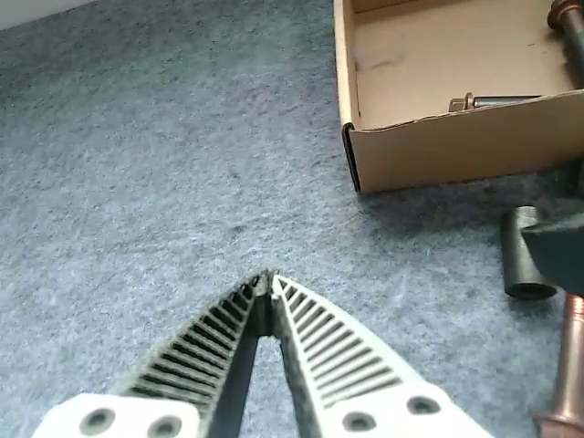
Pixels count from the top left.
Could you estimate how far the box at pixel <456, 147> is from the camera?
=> I'd estimate 7.0 inches.
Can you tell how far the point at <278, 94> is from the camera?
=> Estimated at 10.5 inches.
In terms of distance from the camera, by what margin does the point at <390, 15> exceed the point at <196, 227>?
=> The point at <390, 15> sits 1.7 inches further back.
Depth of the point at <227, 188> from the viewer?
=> It's roughly 9.3 inches from the lens.
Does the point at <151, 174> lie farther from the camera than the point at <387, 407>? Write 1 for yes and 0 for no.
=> 1
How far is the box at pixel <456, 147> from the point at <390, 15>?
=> They're about 5.5 inches apart.
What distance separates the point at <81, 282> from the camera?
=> The camera is 9.1 inches from the point at <81, 282>.
